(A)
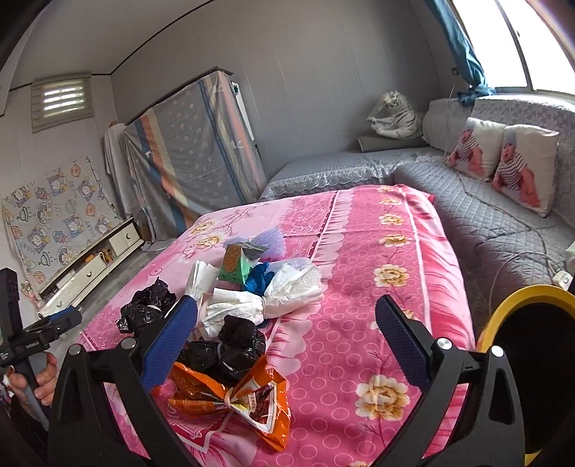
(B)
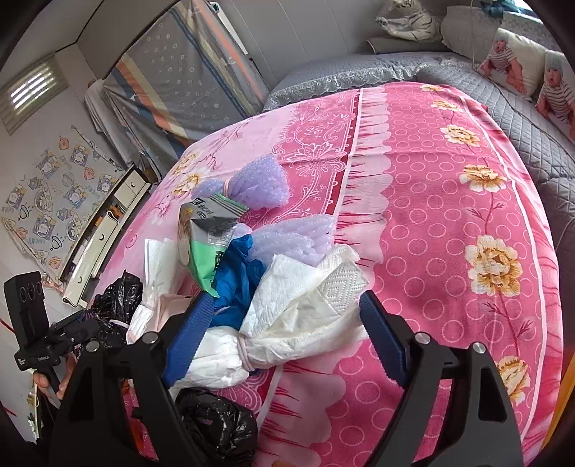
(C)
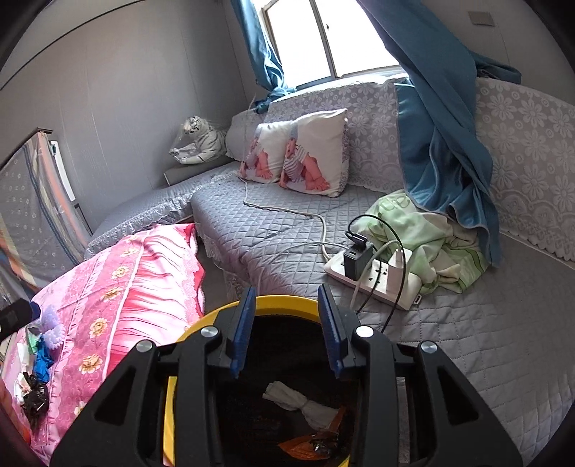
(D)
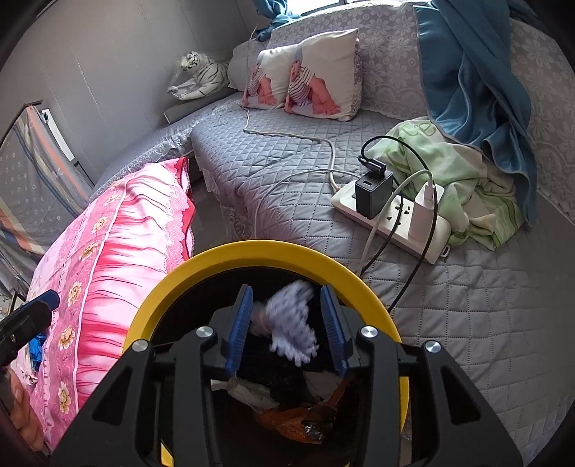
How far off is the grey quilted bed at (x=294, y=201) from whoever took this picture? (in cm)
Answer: 41.4
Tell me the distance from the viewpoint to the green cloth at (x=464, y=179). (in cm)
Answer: 26.8
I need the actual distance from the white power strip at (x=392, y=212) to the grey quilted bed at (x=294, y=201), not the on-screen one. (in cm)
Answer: 18.1
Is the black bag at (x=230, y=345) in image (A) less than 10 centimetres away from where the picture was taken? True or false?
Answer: false
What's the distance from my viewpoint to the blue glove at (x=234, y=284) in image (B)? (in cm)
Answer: 16.2
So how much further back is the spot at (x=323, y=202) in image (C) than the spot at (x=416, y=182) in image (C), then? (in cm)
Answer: 27.2
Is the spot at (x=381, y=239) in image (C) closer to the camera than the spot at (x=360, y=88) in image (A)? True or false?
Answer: true
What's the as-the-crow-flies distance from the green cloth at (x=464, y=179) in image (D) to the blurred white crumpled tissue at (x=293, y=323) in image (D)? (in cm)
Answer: 33.9
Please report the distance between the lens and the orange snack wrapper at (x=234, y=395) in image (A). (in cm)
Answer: 14.8
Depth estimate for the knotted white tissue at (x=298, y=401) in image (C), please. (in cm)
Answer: 33.6
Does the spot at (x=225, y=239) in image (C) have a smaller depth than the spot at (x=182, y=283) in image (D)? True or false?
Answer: false
